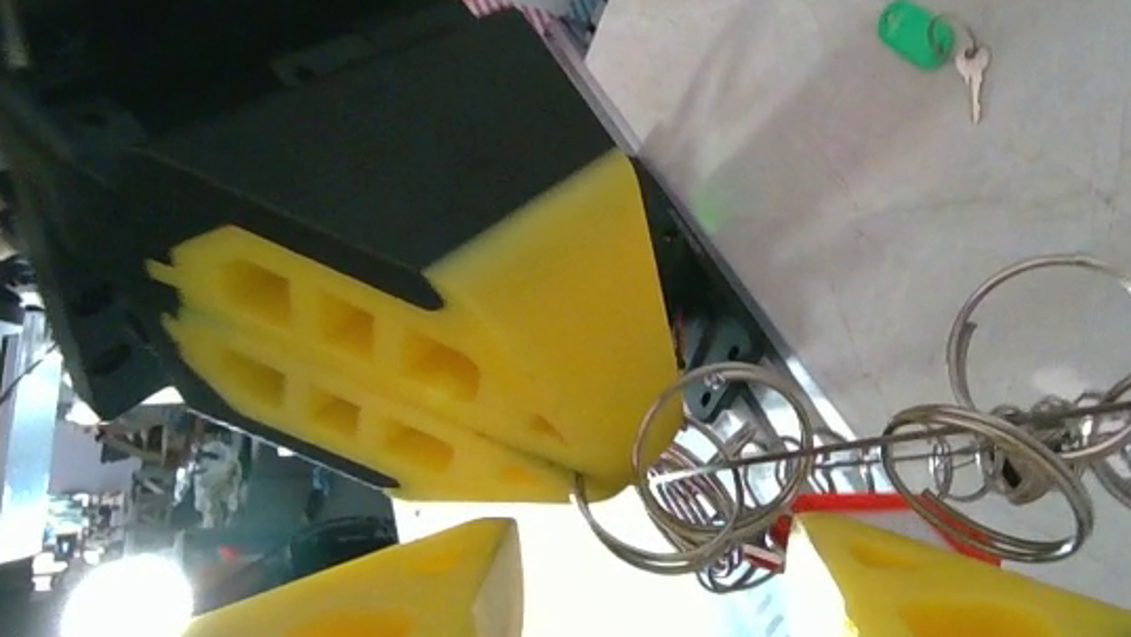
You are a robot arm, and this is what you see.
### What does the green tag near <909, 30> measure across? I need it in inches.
The green tag near <909, 30> is approximately 0.9in in width.

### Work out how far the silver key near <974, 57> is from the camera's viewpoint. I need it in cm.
The distance from the camera to the silver key near <974, 57> is 35.1cm.

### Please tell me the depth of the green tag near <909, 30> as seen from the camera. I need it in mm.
Measured from the camera, the green tag near <909, 30> is 379mm away.

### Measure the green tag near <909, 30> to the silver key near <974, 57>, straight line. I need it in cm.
The distance from the green tag near <909, 30> to the silver key near <974, 57> is 3.9cm.

